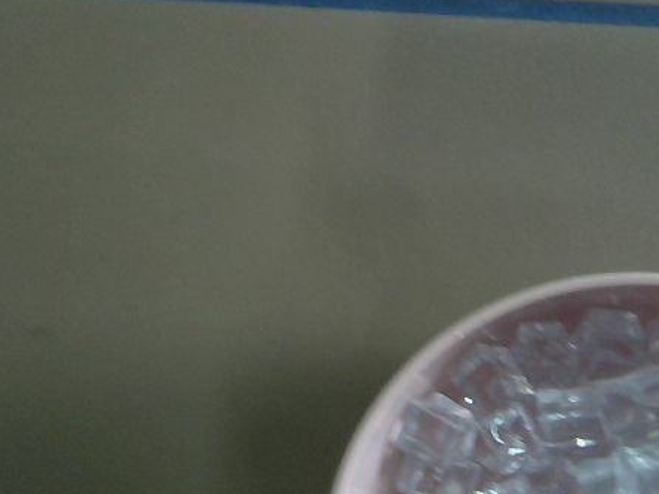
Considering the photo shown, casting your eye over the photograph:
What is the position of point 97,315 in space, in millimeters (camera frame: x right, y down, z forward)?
(-114, 34, 348)

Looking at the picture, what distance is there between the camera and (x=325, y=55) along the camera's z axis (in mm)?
327

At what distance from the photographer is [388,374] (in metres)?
0.32

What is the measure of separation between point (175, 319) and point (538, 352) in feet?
0.57

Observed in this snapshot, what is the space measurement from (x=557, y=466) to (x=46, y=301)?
0.830ft

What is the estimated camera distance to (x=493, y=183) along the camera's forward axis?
311 millimetres

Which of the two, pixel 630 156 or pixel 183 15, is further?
pixel 183 15

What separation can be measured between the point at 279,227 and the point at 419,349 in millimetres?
88

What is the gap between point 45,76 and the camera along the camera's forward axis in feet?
1.17

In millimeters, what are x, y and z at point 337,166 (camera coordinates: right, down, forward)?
(4, -38, 325)

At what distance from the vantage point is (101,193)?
1.143 feet

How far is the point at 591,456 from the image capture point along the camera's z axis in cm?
24.6

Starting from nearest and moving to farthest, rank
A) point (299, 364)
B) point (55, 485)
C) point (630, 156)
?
point (630, 156)
point (299, 364)
point (55, 485)

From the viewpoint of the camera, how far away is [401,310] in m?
0.32

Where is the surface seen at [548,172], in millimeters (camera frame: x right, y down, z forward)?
(100, -34, 306)

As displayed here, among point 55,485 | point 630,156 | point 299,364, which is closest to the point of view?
point 630,156

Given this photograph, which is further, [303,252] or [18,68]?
[18,68]

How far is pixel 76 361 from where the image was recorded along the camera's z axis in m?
0.35

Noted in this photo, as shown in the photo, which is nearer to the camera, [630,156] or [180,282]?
[630,156]

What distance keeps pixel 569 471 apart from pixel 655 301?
2.81 inches

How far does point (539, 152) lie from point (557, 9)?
66mm

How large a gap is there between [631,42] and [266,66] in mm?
170

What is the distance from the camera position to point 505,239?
0.31 metres
